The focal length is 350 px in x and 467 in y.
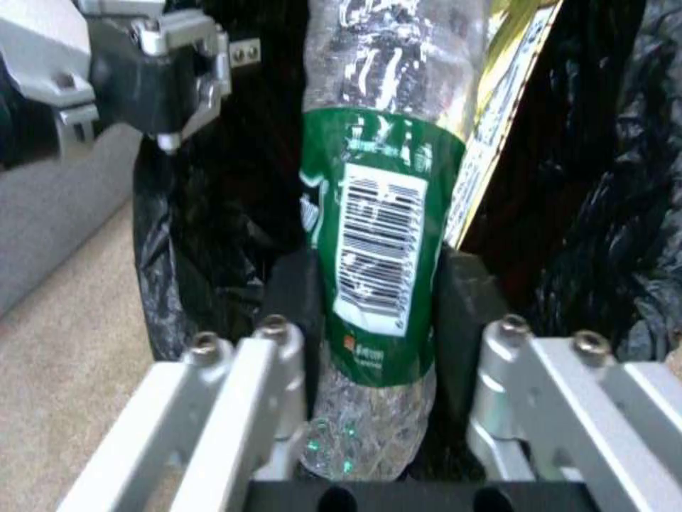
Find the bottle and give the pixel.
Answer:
(373, 235)

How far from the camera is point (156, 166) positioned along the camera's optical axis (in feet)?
0.62

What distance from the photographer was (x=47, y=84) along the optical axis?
0.459ft

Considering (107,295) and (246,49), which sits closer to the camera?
(246,49)

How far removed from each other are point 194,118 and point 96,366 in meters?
0.41

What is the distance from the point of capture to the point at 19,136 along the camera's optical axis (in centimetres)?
13.9

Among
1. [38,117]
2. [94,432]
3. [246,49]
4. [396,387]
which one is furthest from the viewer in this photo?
[94,432]

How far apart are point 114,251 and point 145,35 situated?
42.9 cm

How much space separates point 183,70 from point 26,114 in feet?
0.20

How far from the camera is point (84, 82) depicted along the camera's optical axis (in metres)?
0.15

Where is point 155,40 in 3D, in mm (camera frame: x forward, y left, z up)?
(152, 82, 72)

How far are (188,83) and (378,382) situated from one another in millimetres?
144

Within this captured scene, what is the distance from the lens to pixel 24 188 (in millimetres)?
408

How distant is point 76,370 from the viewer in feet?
1.51

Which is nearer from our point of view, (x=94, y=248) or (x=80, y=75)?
(x=80, y=75)

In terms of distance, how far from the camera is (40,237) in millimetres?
454

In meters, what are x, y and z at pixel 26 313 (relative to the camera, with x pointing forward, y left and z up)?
(0.483, 0.439, -0.059)

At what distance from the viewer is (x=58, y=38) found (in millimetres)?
142
